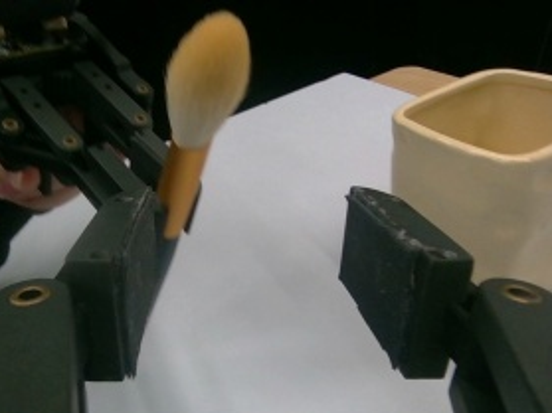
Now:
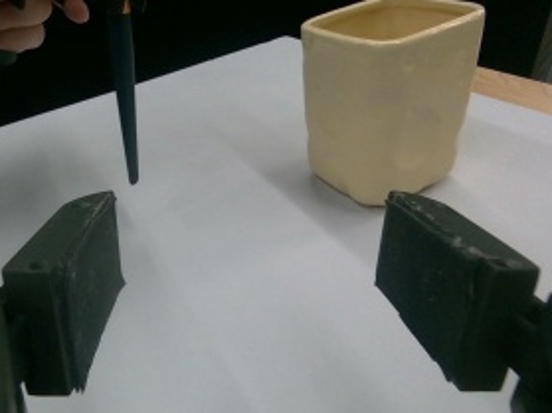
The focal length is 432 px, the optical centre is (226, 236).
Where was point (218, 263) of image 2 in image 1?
[296, 389]
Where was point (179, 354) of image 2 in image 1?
out of view
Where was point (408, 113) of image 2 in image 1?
[532, 230]
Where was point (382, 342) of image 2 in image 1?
out of view
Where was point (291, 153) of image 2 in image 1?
hidden
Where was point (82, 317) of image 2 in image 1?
on the gripper
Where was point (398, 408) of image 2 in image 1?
out of view
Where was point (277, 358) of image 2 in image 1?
out of view
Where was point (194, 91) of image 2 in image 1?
[252, 145]
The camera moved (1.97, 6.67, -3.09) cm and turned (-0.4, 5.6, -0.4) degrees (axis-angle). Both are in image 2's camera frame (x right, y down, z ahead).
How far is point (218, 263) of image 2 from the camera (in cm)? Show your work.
In image 1: (296, 389)
Lens distortion: small
Without the rotation = (296, 389) rotated by (0.4, -5.6, 0.4) degrees = (252, 384)
Disparity in y = 384 − 263 = 121 px
Pixels from centre = 384 − 236 = 148 px
Depth = (focal length × move down − pixels from centre × move ahead) ÷ disparity = (432 × 6.67 − 148 × (-3.09)) ÷ 121 = (2881.44 − (-457.32)) ÷ 121 = 3338.76 ÷ 121 = 27.6 cm
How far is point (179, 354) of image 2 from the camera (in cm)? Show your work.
In image 1: out of view, so can't triangulate
Depth ≈ 22.5 cm
